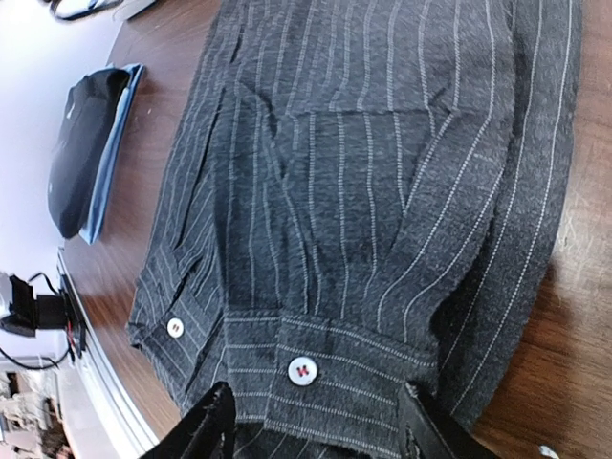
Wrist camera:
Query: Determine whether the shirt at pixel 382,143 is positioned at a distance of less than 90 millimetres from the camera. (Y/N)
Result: N.
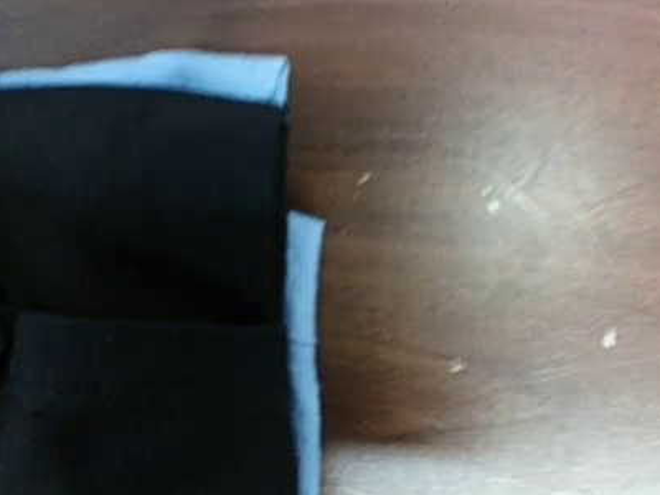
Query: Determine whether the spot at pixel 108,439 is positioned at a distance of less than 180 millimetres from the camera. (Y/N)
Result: Y.
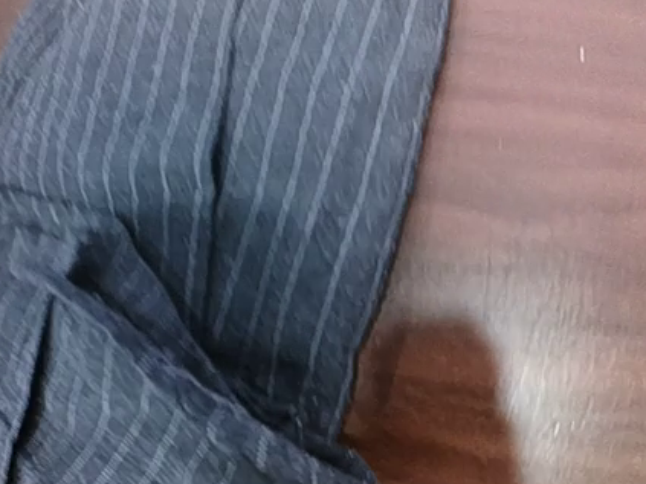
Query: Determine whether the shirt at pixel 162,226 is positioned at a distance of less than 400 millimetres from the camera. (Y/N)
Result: Y.
